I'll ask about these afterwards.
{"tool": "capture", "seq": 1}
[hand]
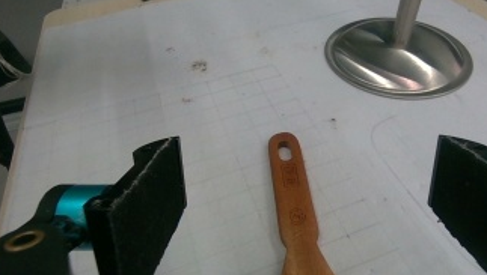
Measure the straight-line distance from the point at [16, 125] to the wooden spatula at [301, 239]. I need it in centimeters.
About 144.0cm
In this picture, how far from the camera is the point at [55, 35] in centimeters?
About 43.3cm
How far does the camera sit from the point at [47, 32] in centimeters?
About 44.0cm
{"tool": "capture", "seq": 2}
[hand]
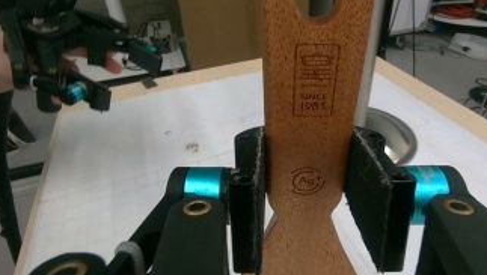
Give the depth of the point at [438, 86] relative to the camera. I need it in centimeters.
About 178.7cm
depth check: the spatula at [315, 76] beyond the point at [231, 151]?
No
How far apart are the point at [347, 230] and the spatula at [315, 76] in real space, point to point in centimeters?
About 24.3cm
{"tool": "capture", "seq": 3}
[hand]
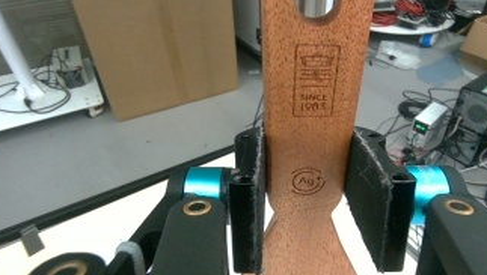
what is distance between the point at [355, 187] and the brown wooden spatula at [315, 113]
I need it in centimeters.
About 2.4cm
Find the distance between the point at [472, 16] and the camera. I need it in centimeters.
About 236.8cm
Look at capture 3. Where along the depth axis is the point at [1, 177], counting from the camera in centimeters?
About 155.1cm
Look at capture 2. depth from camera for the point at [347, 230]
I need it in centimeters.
About 29.2cm
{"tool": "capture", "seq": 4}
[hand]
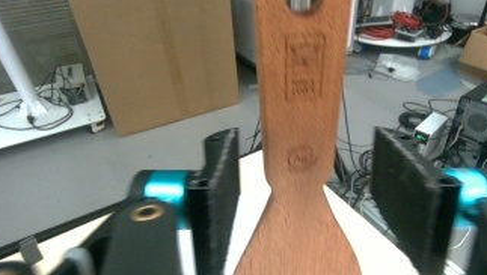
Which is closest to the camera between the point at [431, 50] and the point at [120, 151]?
The point at [120, 151]
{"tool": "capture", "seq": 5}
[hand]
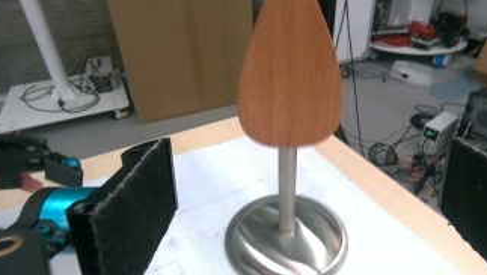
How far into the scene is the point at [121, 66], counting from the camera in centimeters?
About 239.9cm
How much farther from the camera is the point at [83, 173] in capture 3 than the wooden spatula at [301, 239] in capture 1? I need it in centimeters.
134.1cm
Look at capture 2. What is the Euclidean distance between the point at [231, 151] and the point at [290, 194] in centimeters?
About 31.4cm
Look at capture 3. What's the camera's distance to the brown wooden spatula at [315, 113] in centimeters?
About 8.7cm
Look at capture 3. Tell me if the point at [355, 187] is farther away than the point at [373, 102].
No
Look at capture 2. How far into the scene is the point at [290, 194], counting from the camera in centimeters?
About 9.5cm
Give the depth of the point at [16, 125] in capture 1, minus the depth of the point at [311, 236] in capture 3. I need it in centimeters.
121.3cm
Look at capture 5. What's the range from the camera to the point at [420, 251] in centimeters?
About 36.1cm
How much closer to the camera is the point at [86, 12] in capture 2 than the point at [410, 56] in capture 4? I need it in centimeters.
207.0cm
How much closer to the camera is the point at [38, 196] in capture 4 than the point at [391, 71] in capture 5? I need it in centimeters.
87.8cm
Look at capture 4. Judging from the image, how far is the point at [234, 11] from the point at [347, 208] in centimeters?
About 189.9cm
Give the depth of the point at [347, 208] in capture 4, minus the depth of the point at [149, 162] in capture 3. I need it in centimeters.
-104.5cm
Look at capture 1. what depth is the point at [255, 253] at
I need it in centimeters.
About 20.4cm
